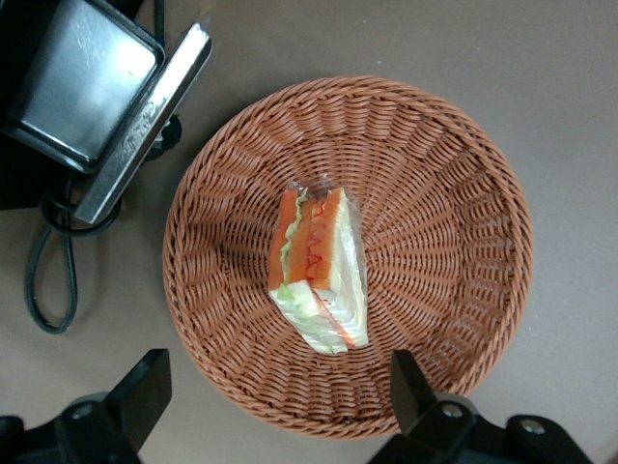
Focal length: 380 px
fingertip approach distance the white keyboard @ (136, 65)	no white keyboard visible
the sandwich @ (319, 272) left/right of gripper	right
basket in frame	yes
